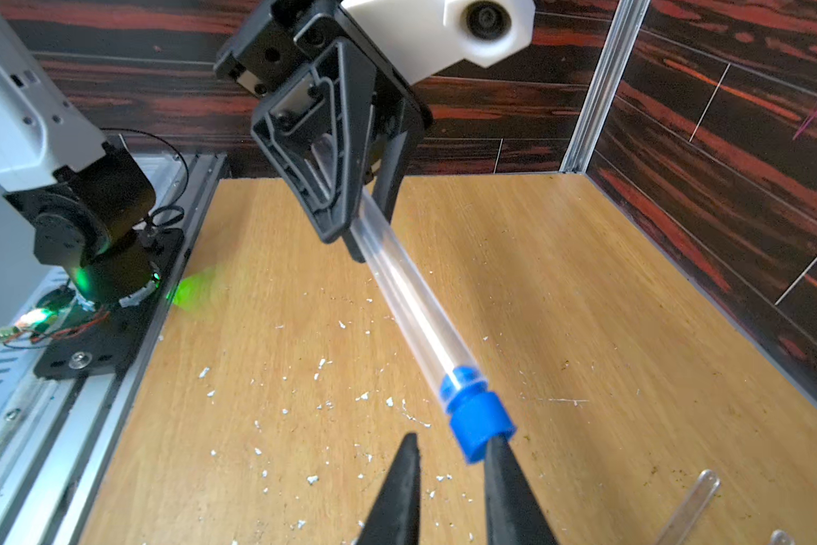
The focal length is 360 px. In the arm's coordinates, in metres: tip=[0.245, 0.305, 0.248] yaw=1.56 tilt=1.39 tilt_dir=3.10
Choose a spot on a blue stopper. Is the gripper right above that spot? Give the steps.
Blue stopper: pixel (482, 420)
Spot straight below the gripper: below the picture
Offset right in the picture ≈ 0.009 m
Offset up in the picture ≈ 0.005 m
Picture right, in the arm's axes = (cos(yaw), sin(yaw)) = (cos(1.56), sin(1.56)) = (0.011, 1.000)
Picture up, in the arm's axes = (-sin(yaw), cos(yaw)) = (-1.000, 0.011)
Move = offset right · picture right + offset up · picture up = 0.009 · (0.011, 1.000) + 0.005 · (-1.000, 0.011) = (-0.005, 0.009) m
Target = tip + move = (0.245, 0.305) + (-0.005, 0.009) = (0.240, 0.314) m
Length of the move = √((-0.005)² + 0.009²) = 0.010 m
Lined up (within 0.02 m)? 0.010 < 0.02, so yes
